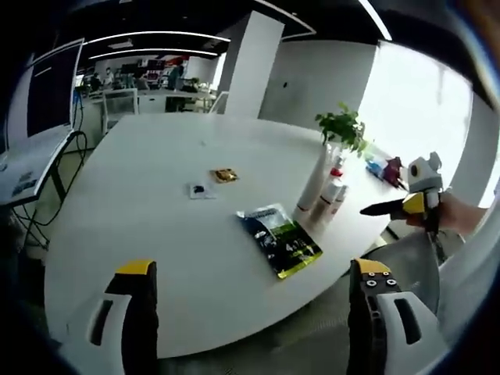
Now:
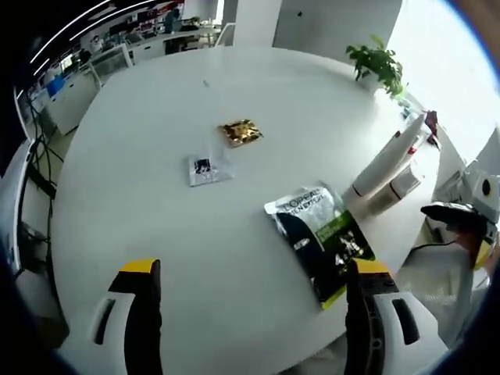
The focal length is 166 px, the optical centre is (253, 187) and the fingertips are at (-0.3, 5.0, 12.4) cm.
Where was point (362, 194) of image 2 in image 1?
[305, 209]
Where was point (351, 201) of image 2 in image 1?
[298, 215]
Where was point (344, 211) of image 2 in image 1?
[292, 220]
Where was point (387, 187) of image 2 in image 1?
[319, 199]
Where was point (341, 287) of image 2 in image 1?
[294, 266]
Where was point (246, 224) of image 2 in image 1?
[223, 224]
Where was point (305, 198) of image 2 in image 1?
[265, 211]
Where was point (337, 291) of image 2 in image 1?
[290, 269]
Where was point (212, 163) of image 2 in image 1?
[205, 188]
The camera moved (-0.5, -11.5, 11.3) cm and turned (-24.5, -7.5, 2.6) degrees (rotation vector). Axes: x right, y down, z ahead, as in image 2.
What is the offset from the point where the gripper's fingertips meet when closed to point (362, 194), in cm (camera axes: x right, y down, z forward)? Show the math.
In image 1: (305, 209)
Lens distortion: significant, but it mostly cancels in the depth
Corrected for the turn = (305, 209) rotated by (24.5, 7.5, -2.6) degrees = (332, 132)
Disparity in y = 132 - 194 = -62 px
Pixels from centre = 132 - 187 = -55 px
Depth = (focal length · move down - pixels from centre · move ahead) / disparity = (166 · (-11.5) - (-55) · 11.3) / (-62) = (-1909 - (-621.5)) / (-62) = -1287.5 / (-62) = 20.8 cm
Right of the camera ≈ 16.3 cm
Down from the camera ≈ 1.1 cm
Offset = (right, down, depth) - fingertips = (16.3, 1.1, 20.8) - (-0.3, 5.0, 12.4) = (16.6, -3.9, 8.4) cm
If I closed now, would that point be between the fingertips? no
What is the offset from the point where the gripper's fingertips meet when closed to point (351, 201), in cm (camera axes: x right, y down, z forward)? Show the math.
In image 1: (298, 215)
Lens distortion: significant, but it mostly cancels in the depth
Corrected for the turn = (298, 215) rotated by (24.5, 7.5, -2.6) degrees = (324, 139)
Disparity in y = 139 - 201 = -62 px
Pixels from centre = 139 - 187 = -48 px
Depth = (focal length · move down - pixels from centre · move ahead) / disparity = (166 · (-11.5) - (-48) · 11.3) / (-62) = (-1909 - (-542.4)) / (-62) = -1366.6 / (-62) = 22.0 cm
Right of the camera ≈ 15.0 cm
Down from the camera ≈ 2.2 cm
Offset = (right, down, depth) - fingertips = (15.0, 2.2, 22.0) - (-0.3, 5.0, 12.4) = (15.3, -2.8, 9.6) cm
If I closed now, would that point be between the fingertips? no
